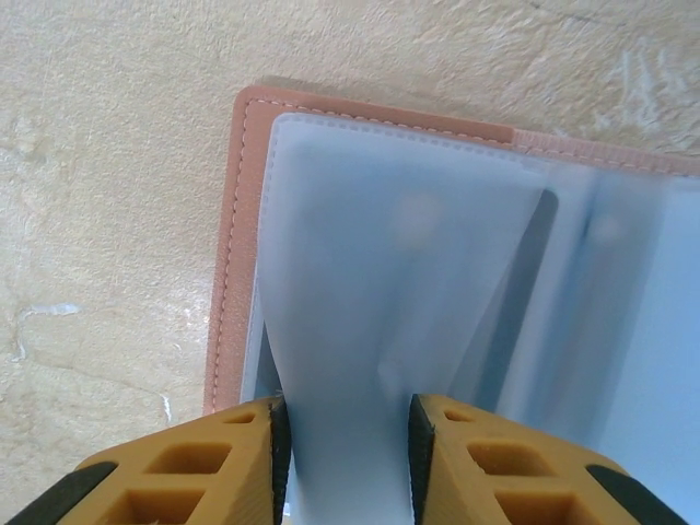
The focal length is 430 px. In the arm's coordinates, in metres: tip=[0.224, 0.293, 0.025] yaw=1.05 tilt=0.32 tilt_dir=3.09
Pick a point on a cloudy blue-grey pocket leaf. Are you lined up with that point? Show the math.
Cloudy blue-grey pocket leaf: at (350, 327)
Spot straight below the gripper: (352, 409)
Error right in the picture ≈ -0.001 m
Error up in the picture ≈ 0.018 m
Picture right, in the arm's axes = (cos(yaw), sin(yaw)) = (cos(1.05), sin(1.05)) = (0.498, 0.867)
Picture up, in the arm's axes = (-sin(yaw), cos(yaw)) = (-0.867, 0.498)
Move = error right × picture right + error up × picture up = -0.001 × (0.498, 0.867) + 0.018 × (-0.867, 0.498) = (-0.016, 0.008) m
Target = tip + move = (0.224, 0.293) + (-0.016, 0.008) = (0.208, 0.301) m
Distance to move = √((-0.016)² + 0.008²) = 0.018 m
Lined up (within 0.02 m)? 0.018 < 0.02, so yes
